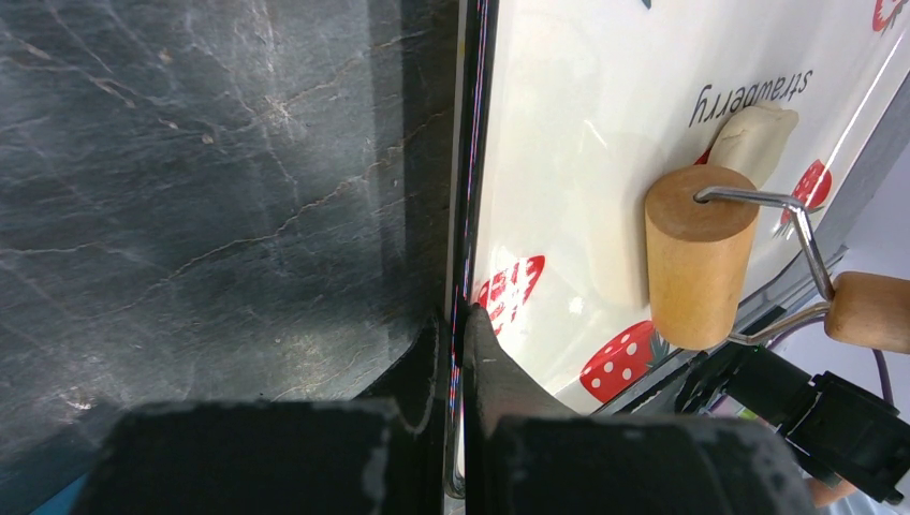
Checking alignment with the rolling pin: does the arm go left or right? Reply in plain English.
Right!
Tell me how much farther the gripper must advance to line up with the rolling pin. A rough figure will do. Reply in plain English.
Looks like 0.04m.
